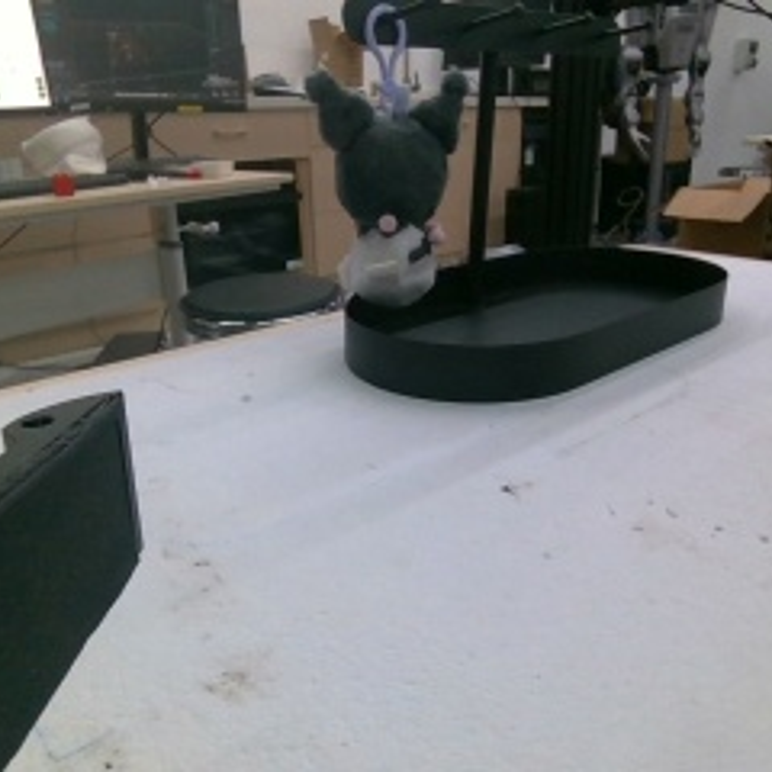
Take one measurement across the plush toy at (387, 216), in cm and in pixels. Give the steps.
Real size: about 10.4 cm
Endpoints: (387, 114), (387, 303)
Size in the image = 303 - 114 = 189 px
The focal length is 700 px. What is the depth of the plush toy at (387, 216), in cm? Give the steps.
Distance = focal length * real size / size in the image = 700 * 10.4 / 189 = 38.5 cm
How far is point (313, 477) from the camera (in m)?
0.273
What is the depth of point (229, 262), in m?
2.722
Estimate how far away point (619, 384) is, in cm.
35.9
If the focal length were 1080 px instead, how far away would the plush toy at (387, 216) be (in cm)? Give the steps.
Distance = focal length * real size / size in the image = 1080 * 10.4 / 189 = 59.4 cm
